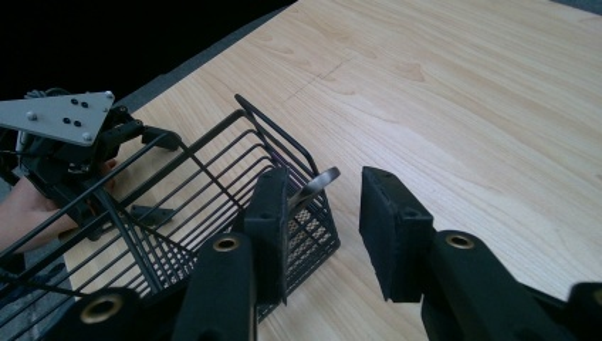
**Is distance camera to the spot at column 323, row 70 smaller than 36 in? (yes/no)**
Yes

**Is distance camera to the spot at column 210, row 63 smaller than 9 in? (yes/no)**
No

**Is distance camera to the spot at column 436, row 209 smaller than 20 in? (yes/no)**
Yes

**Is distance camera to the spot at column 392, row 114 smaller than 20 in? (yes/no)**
Yes

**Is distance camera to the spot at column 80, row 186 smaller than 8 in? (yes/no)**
No

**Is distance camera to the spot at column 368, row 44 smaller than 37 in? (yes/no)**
Yes

